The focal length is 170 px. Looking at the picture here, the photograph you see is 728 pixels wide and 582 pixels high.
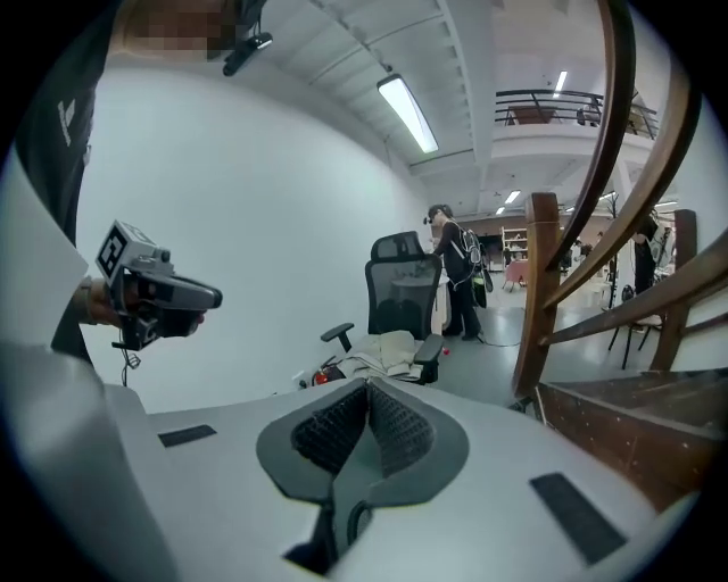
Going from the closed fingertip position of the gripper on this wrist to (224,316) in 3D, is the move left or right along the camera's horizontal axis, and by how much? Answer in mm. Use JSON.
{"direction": "left", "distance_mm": 643}

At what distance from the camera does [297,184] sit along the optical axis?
0.925 meters

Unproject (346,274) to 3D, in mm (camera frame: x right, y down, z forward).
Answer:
(-185, -148, 1333)

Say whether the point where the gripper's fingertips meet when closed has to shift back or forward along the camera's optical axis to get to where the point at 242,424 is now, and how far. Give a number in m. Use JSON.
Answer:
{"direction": "back", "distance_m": 0.061}

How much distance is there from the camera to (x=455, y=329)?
77.88 inches

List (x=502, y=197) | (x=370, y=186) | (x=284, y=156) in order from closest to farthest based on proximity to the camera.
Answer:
(x=284, y=156)
(x=370, y=186)
(x=502, y=197)

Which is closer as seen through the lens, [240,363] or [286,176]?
[240,363]

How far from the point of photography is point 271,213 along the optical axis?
806 mm

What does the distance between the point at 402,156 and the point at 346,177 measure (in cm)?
177.1

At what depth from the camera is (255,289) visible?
754 mm

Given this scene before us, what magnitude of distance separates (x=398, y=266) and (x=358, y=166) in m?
1.166

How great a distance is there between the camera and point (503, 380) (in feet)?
3.659

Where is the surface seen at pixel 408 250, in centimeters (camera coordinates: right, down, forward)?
(24.2, -26.5, 103.1)

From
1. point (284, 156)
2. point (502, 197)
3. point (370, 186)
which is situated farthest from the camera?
point (502, 197)

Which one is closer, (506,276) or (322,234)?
(322,234)

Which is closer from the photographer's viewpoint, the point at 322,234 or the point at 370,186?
the point at 322,234

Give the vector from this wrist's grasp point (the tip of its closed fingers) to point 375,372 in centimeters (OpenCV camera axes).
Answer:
(3.9, 36.5, 75.2)

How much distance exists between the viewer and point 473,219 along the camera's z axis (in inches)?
191.16

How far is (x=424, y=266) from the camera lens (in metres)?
0.990

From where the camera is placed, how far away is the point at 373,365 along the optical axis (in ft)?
2.955

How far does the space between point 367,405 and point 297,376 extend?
1030 mm

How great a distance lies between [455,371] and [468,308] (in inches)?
29.21

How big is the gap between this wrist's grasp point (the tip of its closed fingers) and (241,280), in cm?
84.9

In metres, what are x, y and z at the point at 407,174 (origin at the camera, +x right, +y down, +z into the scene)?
(0.663, -2.089, 2.621)

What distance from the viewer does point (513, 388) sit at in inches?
38.36

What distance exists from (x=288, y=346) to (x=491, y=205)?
20.125ft

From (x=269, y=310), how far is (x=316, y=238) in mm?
558
